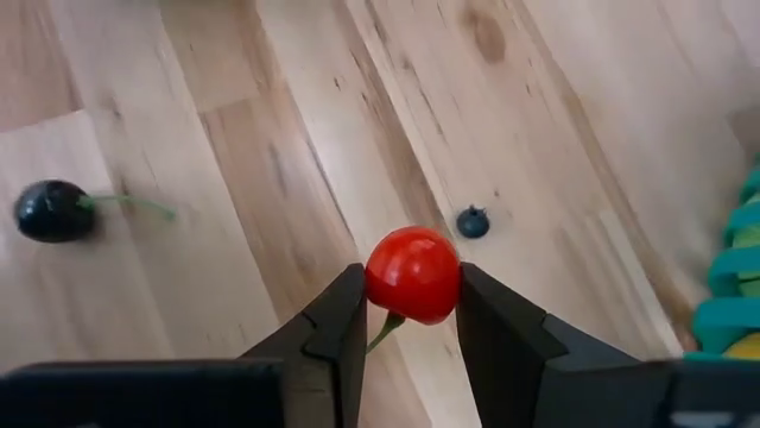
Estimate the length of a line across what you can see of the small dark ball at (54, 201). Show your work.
True size: about 2.4 cm
Endpoints: (54, 180), (54, 241)
Size in the image = 241 - 180 = 61 px
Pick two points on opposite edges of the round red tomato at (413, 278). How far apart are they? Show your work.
True size: about 2.4 cm
Endpoints: (401, 315), (430, 230)
Size in the image = sqrt((430 - 401)^2 + (315 - 230)^2) = 90 px
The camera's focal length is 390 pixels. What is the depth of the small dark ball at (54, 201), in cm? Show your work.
Depth = focal length * true size / size in the image = 390 * 2.4 / 61 = 15.3 cm
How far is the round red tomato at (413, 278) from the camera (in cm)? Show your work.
Depth = focal length * true size / size in the image = 390 * 2.4 / 90 = 10.4 cm
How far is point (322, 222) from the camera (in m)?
0.178
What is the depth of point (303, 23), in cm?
19.3
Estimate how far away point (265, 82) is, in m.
0.185
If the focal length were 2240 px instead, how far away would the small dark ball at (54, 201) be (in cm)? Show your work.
Depth = focal length * true size / size in the image = 2240 * 2.4 / 61 = 88.1 cm
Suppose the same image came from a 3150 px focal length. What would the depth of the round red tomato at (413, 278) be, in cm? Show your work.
Depth = focal length * true size / size in the image = 3150 * 2.4 / 90 = 84.0 cm
